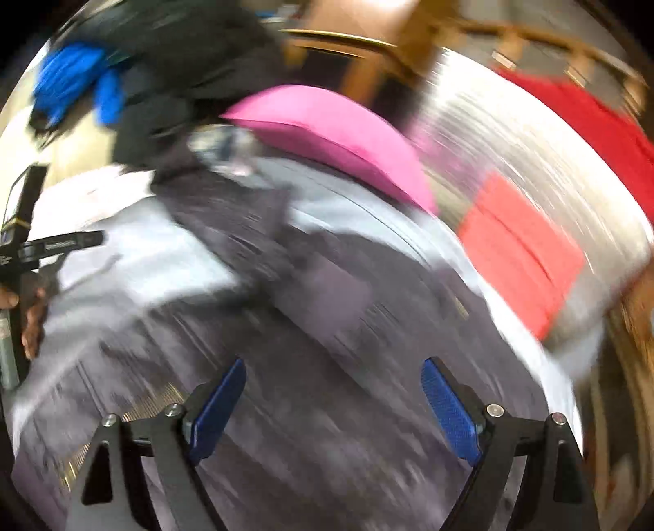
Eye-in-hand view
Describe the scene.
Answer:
A gripper with two jaws reaches over a rumpled dark grey fabric spread on a pale surface. Pink and red-orange cushions and a shiny, plastic-like silvery item lie beyond it, with dark and blue fabric at the upper left. A hand holding a black device is visible at the left edge, and there is wooden furniture in the background.
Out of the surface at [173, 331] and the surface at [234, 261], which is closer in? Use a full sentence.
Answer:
Between the surface at [173, 331] and the surface at [234, 261], the one closer to the camera is the surface at [173, 331].
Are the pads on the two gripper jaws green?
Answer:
No, the pads on the gripper jaws are blue.
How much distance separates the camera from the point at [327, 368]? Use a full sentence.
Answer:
The z-distance from the camera to the point at [327, 368] is 8.8 inches.
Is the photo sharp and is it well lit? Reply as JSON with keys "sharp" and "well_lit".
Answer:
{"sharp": false, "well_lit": true}
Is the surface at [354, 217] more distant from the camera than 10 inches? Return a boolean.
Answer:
True
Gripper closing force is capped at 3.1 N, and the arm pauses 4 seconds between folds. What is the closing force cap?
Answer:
The gripper closing force is capped at 3.1 N.
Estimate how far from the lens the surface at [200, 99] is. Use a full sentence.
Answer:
The surface at [200, 99] lies at roughly 13.4 inches from the camera.
